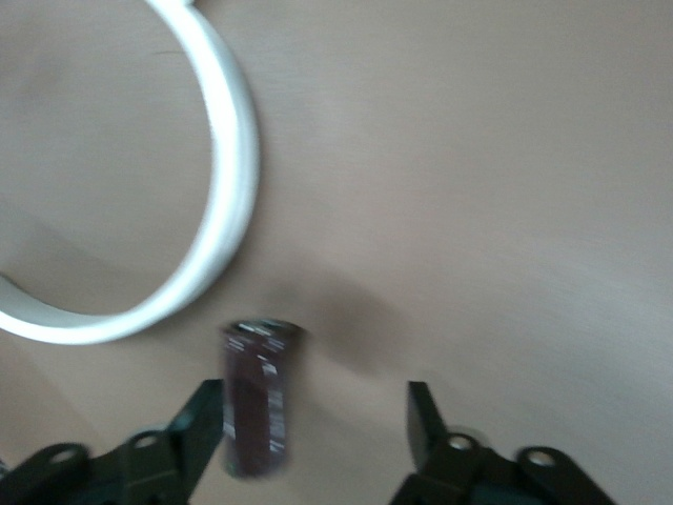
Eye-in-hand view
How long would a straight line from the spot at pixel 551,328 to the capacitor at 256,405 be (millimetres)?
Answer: about 128 mm
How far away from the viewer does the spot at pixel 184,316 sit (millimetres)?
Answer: about 190 mm
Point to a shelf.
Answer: There isn't a shelf in this view.
